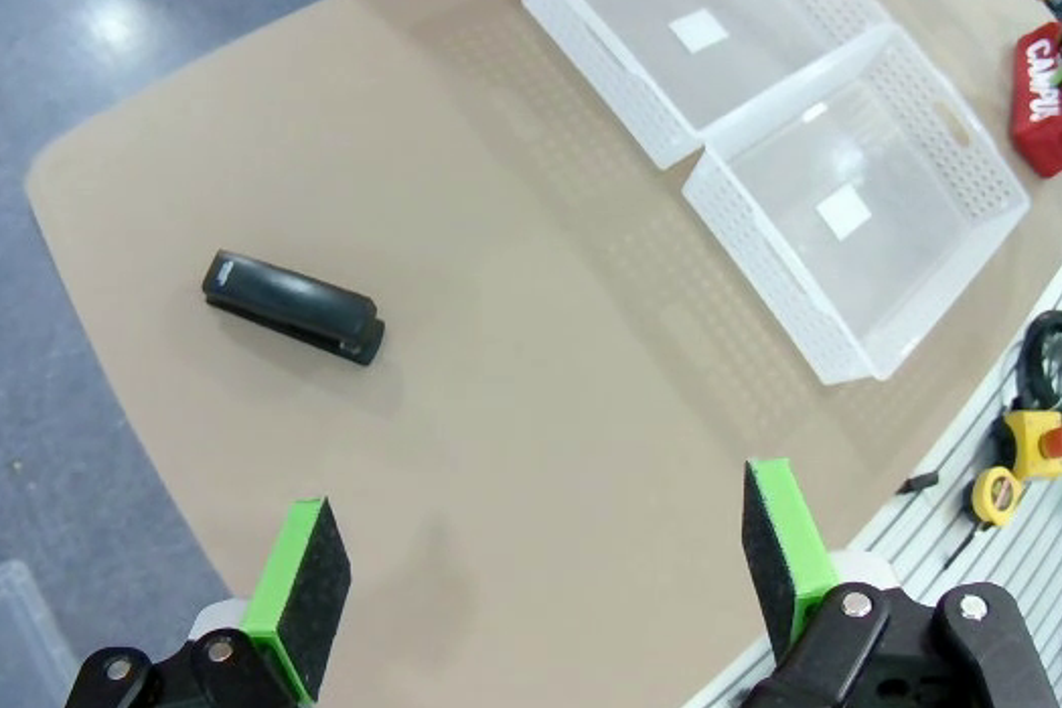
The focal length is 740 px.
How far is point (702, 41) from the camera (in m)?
0.621
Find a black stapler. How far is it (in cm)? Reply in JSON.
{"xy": [327, 317], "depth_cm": 43.2}
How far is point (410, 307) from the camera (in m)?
0.501
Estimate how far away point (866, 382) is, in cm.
54.1
